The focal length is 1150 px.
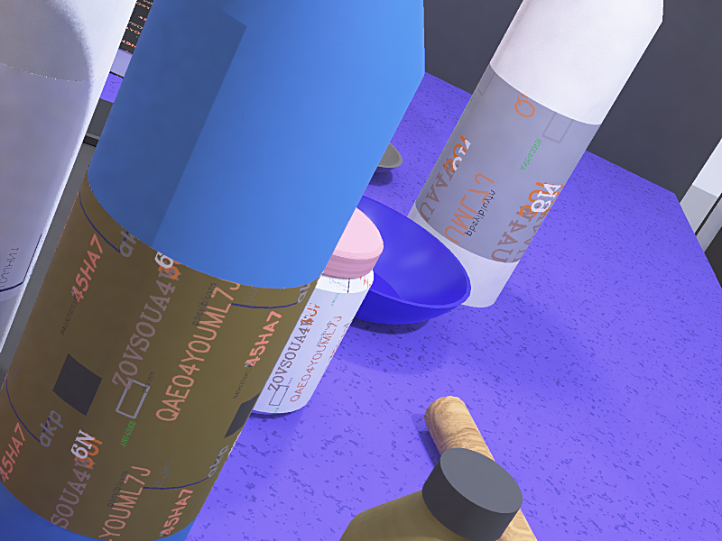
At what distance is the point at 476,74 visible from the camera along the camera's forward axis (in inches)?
52.43

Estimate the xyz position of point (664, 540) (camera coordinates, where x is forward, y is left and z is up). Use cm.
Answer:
(66.9, -17.7, -15.7)

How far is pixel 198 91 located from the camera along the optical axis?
1.111ft

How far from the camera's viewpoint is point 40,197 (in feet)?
1.571

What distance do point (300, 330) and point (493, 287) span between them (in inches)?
11.63

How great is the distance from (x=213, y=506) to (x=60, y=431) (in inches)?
5.46

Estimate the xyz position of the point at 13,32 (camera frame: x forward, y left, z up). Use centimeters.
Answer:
(43.0, 13.0, 8.9)

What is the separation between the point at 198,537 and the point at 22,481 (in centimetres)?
11.0

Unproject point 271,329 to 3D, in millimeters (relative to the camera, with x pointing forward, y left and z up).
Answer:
(385, 30, -20)

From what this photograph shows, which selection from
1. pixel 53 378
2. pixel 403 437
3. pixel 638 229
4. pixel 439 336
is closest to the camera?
pixel 53 378

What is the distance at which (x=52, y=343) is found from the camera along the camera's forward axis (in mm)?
387

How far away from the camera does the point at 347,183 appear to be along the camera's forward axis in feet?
1.190

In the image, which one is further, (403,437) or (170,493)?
(403,437)

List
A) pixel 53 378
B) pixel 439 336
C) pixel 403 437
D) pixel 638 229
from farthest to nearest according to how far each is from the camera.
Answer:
1. pixel 638 229
2. pixel 439 336
3. pixel 403 437
4. pixel 53 378

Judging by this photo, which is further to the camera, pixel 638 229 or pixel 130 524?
pixel 638 229

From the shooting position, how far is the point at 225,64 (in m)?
0.333

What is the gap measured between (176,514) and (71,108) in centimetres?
16.7

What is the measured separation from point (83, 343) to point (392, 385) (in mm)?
324

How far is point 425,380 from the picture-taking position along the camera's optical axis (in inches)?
27.67

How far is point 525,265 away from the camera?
947 millimetres

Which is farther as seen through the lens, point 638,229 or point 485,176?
point 638,229

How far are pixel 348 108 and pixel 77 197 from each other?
0.344ft

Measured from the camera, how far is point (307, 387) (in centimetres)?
59.0
